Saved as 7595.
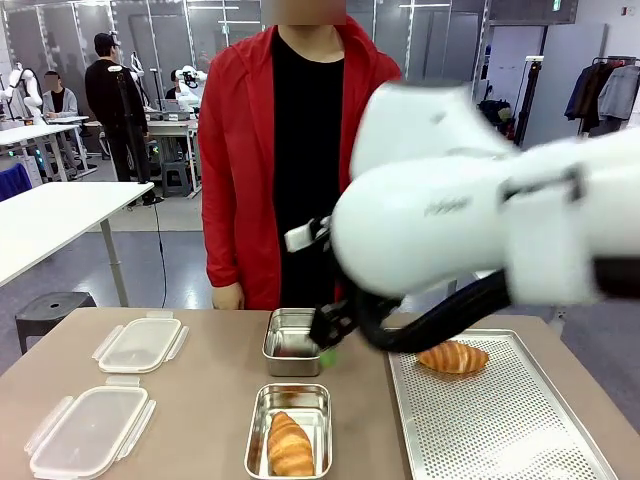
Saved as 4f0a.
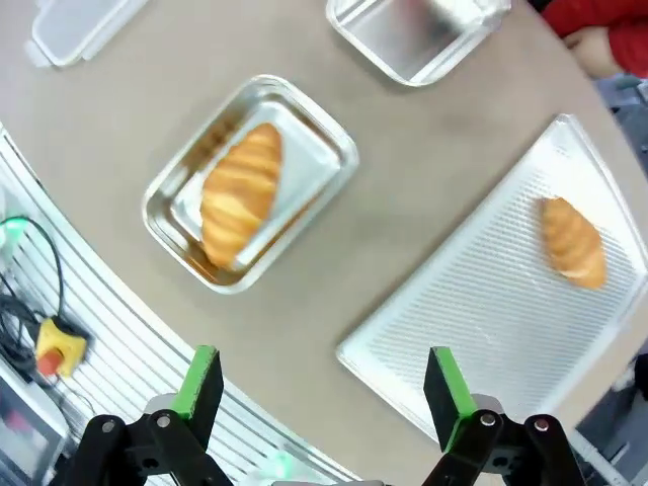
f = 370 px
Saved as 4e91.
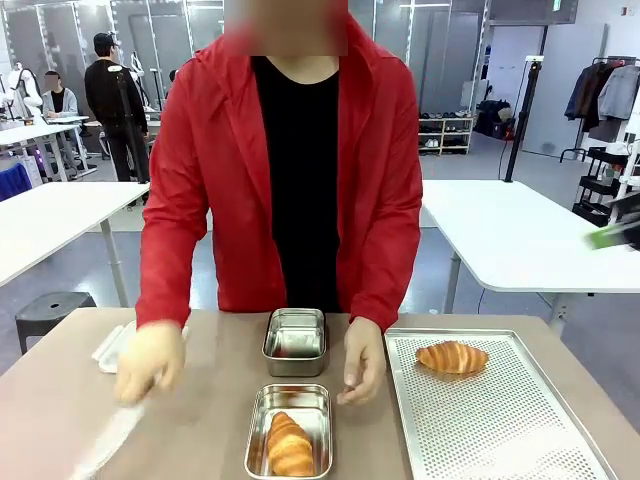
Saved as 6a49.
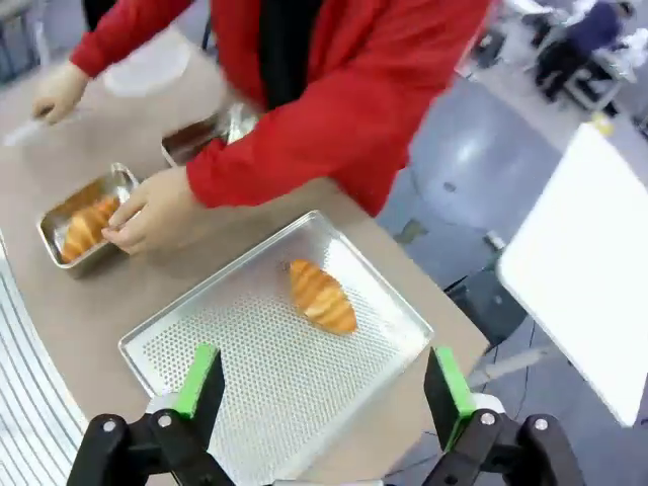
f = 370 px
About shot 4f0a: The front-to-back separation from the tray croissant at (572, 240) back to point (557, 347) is 5.9 centimeters.
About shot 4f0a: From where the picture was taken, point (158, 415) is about 9.0 centimeters away.
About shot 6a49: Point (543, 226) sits 82.7 centimeters from the camera.
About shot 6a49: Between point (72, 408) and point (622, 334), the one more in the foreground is point (72, 408).
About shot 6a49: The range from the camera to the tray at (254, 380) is 50.1 centimeters.
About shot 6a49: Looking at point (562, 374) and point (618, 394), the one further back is point (562, 374).
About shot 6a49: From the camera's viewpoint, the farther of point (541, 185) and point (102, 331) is point (541, 185).
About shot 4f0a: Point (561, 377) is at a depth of 42.1 centimeters.
